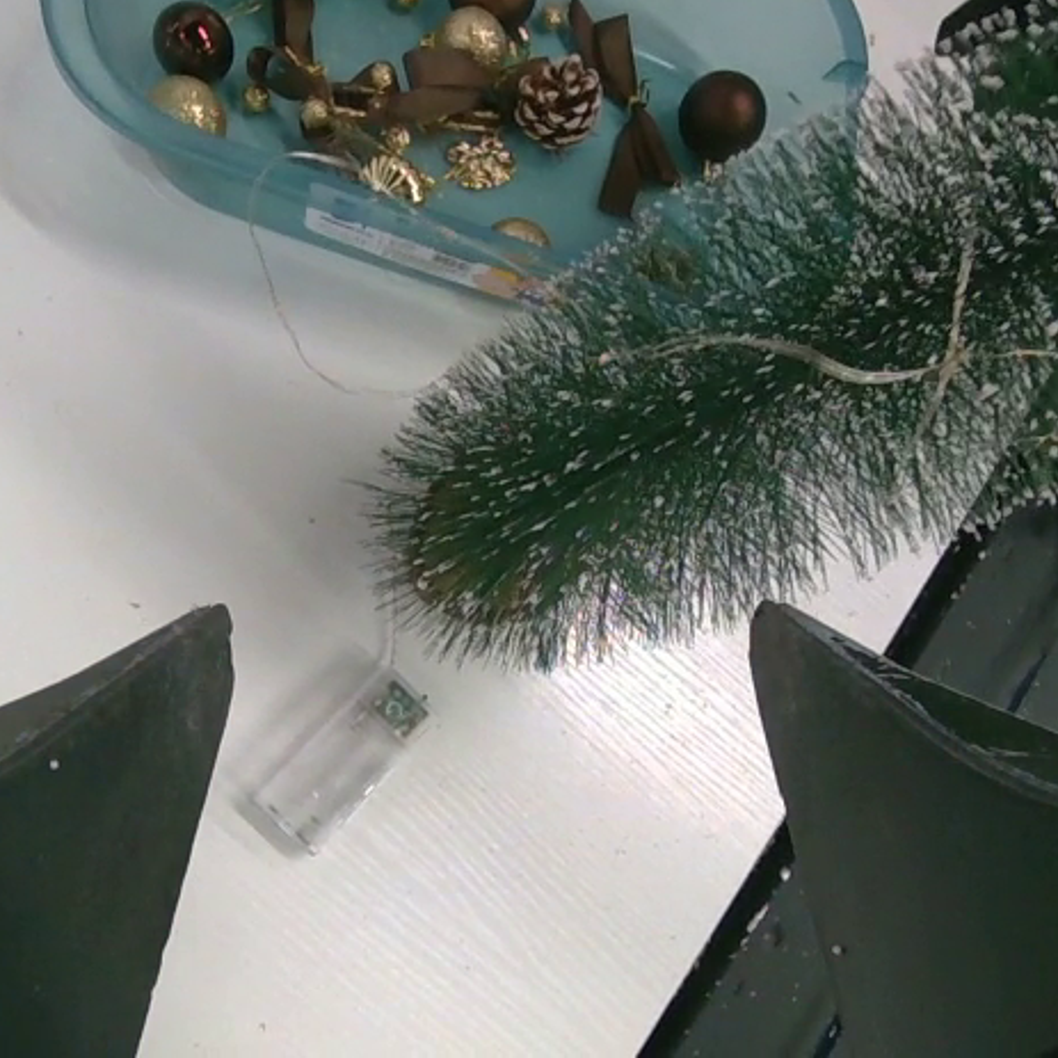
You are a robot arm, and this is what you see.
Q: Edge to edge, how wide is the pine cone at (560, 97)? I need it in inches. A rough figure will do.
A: 2 in
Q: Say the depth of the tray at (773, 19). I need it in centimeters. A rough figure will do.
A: 48 cm
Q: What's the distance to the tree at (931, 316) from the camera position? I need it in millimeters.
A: 186 mm
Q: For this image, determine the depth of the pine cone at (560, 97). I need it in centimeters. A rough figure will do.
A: 45 cm
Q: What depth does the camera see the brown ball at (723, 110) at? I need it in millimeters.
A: 477 mm
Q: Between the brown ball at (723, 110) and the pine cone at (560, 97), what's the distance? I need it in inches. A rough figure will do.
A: 4 in
